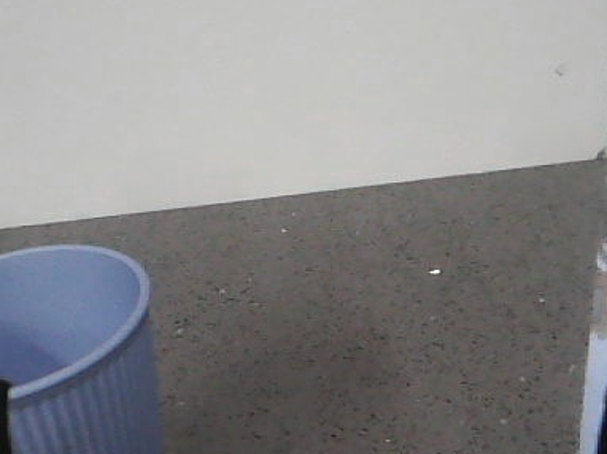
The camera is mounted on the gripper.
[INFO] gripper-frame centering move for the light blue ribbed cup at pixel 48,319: 0.093 m left; 0.061 m down
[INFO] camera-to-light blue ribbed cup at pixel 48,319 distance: 0.281 m
